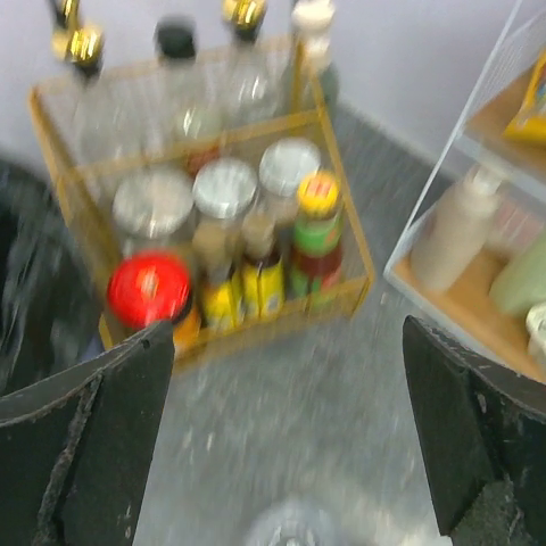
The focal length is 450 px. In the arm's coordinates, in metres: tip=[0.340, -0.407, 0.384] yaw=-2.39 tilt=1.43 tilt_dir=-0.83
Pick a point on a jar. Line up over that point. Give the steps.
Jar: pixel (148, 289)
Where the gripper would land: (280, 479)
Gap right in the picture ≈ -0.109 m
Gap up in the picture ≈ 0.118 m
Picture right, in the arm's axes = (cos(yaw), sin(yaw)) = (cos(-2.39), sin(-2.39)) = (-0.731, -0.683)
Picture up, in the arm's axes = (-sin(yaw), cos(yaw)) = (0.683, -0.731)
Move = gap right × picture right + gap up × picture up = -0.109 × (-0.731, -0.683) + 0.118 × (0.683, -0.731) = (0.160, -0.012) m
Target = tip + move = (0.340, -0.407) + (0.160, -0.012) = (0.500, -0.419) m
Distance to move = √(0.160² + (-0.012)²) = 0.160 m
Lined up already (within 0.02 m)? 0.160 ≥ 0.02, so no
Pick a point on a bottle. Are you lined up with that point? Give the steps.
Bottle: pixel (262, 272)
Where the gripper would land: (280, 479)
Gap right in the picture ≈ -0.019 m
Gap up in the picture ≈ 0.160 m
Picture right, in the arm's axes = (cos(yaw), sin(yaw)) = (cos(-2.39), sin(-2.39)) = (-0.731, -0.683)
Picture up, in the arm's axes = (-sin(yaw), cos(yaw)) = (0.683, -0.731)
Move = gap right × picture right + gap up × picture up = -0.019 × (-0.731, -0.683) + 0.160 × (0.683, -0.731) = (0.123, -0.104) m
Target = tip + move = (0.340, -0.407) + (0.123, -0.104) = (0.463, -0.511) m
Distance to move = √(0.123² + (-0.104)²) = 0.161 m
Lined up (within 0.02 m)? 0.161 ≥ 0.02, so no
